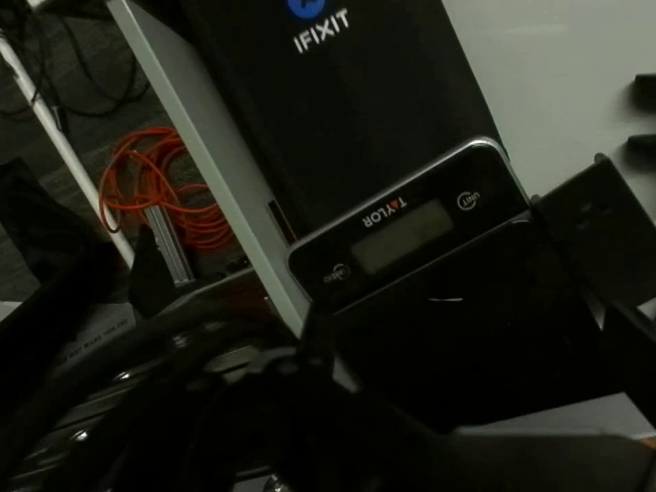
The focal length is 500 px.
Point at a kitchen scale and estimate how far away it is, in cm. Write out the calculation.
Pixel: (447, 275)
Opposite edges: (357, 376), (640, 207)
Span in pixels = √((640 − 357)² + (376 − 207)²) = 330 px
Real span ≈ 19.9 cm
Distance from the camera = focal length × real span / span in pixels = 500 × 19.9 / 330 = 30.2 cm
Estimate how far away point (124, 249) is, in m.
1.35
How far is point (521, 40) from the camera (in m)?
0.28
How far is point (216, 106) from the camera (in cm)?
31.4
